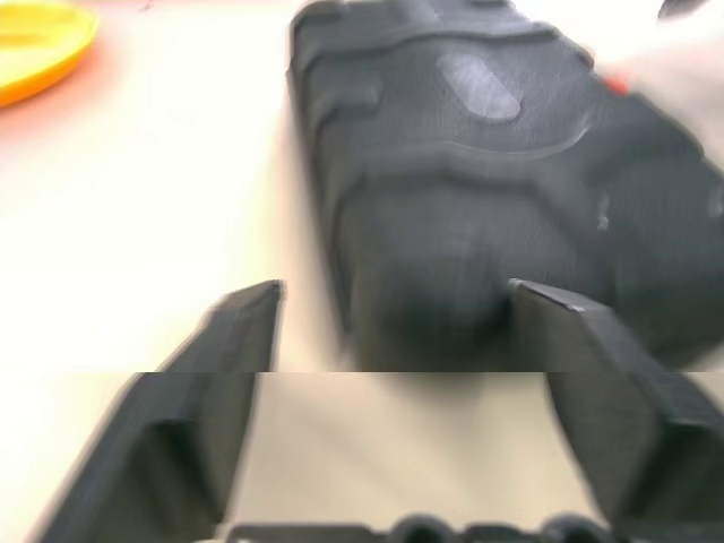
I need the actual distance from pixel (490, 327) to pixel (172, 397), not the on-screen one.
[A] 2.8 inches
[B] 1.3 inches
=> A
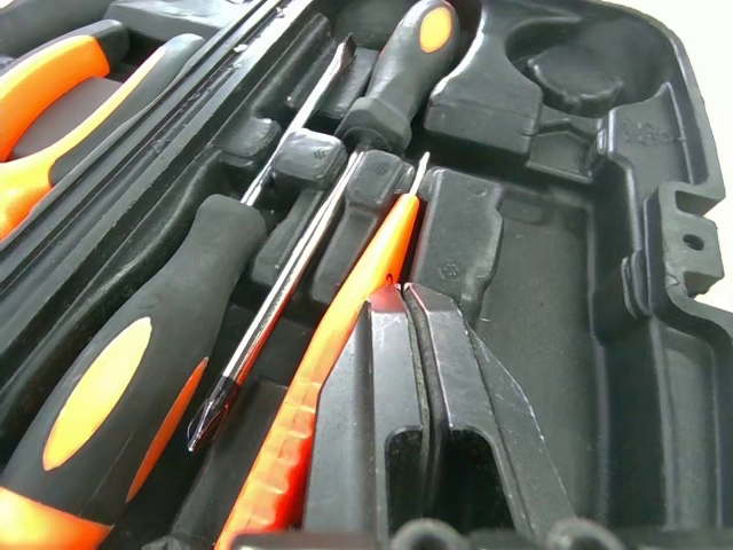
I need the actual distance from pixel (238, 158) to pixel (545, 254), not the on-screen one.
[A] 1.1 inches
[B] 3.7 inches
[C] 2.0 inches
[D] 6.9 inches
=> B
